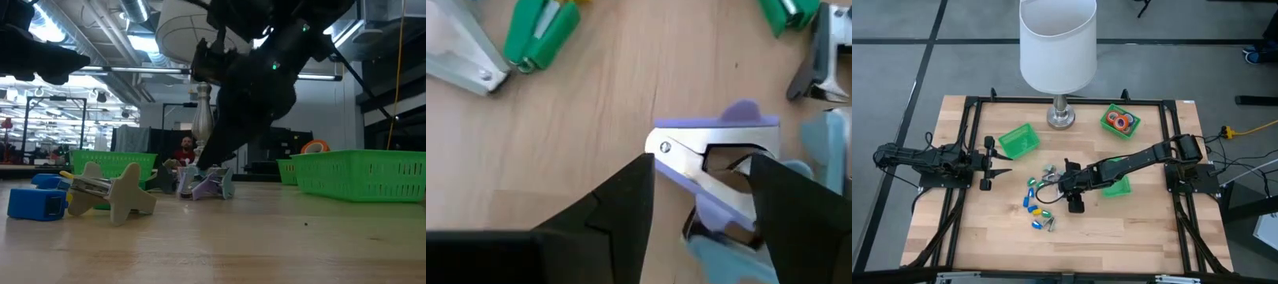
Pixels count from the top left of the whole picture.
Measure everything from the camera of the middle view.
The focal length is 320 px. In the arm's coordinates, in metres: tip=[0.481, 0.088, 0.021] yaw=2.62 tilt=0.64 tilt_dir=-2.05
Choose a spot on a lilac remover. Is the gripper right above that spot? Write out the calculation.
Lilac remover: at (692, 136)
Going straight down, the gripper lands at: (705, 174)
Offset right in the image ~ -0.005 m
Offset up in the image ~ 0.015 m
Image right, in the arm's axes = (cos(yaw), sin(yaw)) = (cos(2.62), sin(2.62)) = (-0.867, 0.498)
Image up, in the arm's axes = (-sin(yaw), cos(yaw)) = (-0.498, -0.867)
Move = offset right * image right + offset up * image up = -0.005 * (-0.867, 0.498) + 0.015 * (-0.498, -0.867) = (-0.003, -0.015) m
New position = tip + move = (0.481, 0.088) + (-0.003, -0.015) = (0.478, 0.073) m
Length of the move = sqrt((-0.003)**2 + (-0.015)**2) = 0.015 m
Lined up (within 0.02 m)? 0.015 < 0.02, so yes
